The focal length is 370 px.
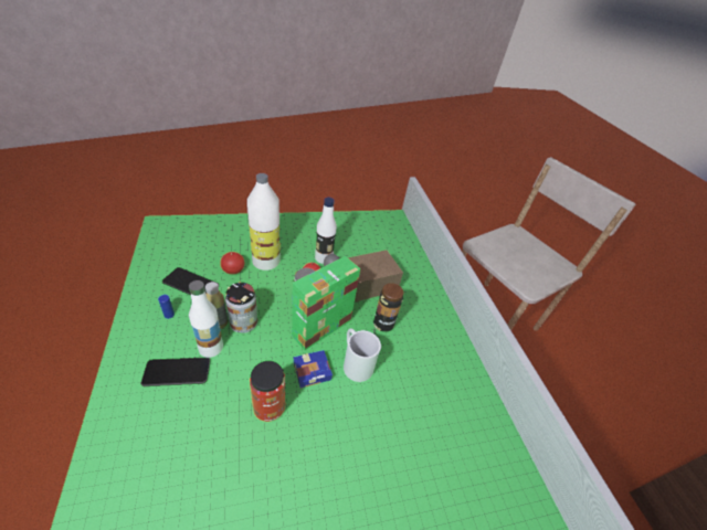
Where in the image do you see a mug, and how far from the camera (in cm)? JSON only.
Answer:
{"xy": [362, 348], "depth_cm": 97.1}

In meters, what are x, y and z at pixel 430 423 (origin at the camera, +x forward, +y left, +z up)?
(0.885, -0.182, -0.376)

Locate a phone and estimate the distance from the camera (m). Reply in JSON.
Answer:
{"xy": [176, 371], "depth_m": 0.894}

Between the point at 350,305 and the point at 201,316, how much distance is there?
14.92 inches

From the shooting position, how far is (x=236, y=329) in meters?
0.99

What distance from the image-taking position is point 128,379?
0.87m

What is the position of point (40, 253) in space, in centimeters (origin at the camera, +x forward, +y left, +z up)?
(206.5, 173.2, 6.4)

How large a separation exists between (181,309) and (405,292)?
0.66 metres

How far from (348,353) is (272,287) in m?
0.36

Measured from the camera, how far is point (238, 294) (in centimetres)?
93.2

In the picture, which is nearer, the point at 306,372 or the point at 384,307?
the point at 306,372

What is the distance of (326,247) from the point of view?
1.20m

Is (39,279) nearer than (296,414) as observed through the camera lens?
No

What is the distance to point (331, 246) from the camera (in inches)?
47.43

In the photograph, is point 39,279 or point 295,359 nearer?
point 295,359

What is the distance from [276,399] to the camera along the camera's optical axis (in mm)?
782

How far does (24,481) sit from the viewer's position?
4.252ft

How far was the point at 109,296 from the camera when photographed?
6.269ft

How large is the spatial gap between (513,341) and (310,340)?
19.89 inches

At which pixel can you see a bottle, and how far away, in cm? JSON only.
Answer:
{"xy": [218, 303], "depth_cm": 94.0}
